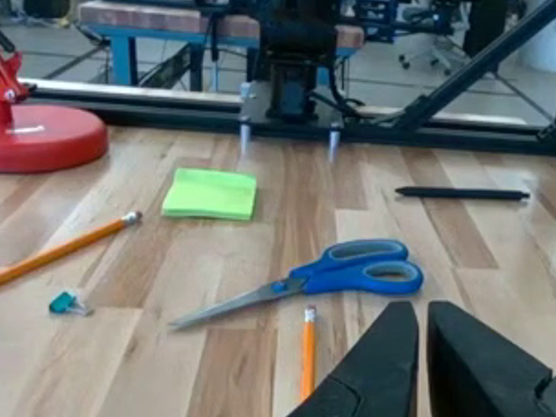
**Pixel (222, 187) — depth?**
About 56.9 centimeters

**Looking at this photo, what's the depth of pixel (15, 269)?**
About 43.4 centimeters

**i need the depth for pixel (311, 147)**
About 72.1 centimeters

**Of pixel (154, 372) and pixel (310, 13), which lies nearer to the camera?**
Pixel (154, 372)

**What's the z-distance of pixel (331, 220) from the camera?**
About 53.6 centimeters

**how far pixel (158, 342) from pixel (154, 372)**
About 2.7 centimeters

